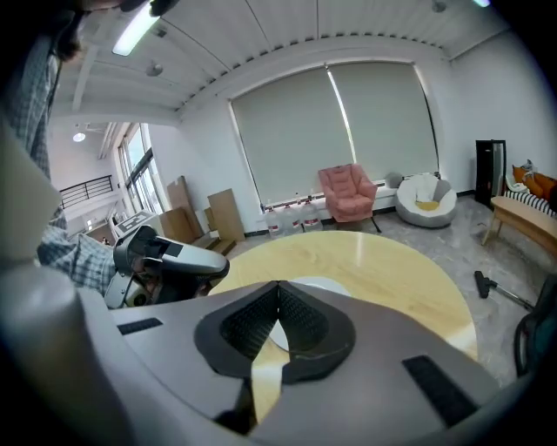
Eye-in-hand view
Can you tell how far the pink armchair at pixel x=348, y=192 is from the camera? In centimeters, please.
Estimated at 165.2 centimeters.
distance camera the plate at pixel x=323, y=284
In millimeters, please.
Looks like 233 millimeters.
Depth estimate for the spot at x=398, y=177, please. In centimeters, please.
The spot at x=398, y=177 sits about 151.4 centimeters away.
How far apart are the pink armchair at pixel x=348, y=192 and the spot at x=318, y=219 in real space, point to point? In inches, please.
My estimate is 21.5 inches.
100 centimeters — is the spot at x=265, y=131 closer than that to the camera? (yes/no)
No
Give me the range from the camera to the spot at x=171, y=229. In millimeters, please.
Close to 1948 millimeters.
